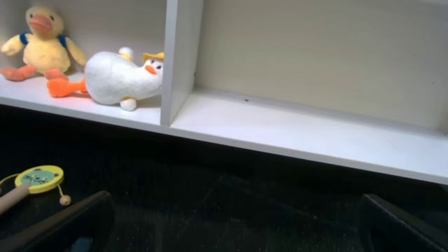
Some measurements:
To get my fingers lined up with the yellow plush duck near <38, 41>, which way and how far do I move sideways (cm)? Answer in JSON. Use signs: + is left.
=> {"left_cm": 30.9}
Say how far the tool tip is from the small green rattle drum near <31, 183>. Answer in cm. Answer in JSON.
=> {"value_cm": 30.4}
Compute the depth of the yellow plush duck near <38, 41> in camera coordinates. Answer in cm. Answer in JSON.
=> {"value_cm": 37.4}
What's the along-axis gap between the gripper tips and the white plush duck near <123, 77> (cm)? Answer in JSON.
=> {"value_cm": 23.2}
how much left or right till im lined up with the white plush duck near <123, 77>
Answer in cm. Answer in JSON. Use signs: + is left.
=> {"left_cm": 14.0}
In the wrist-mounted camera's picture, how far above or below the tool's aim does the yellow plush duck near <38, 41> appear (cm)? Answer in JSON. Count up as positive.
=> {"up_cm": 2.3}
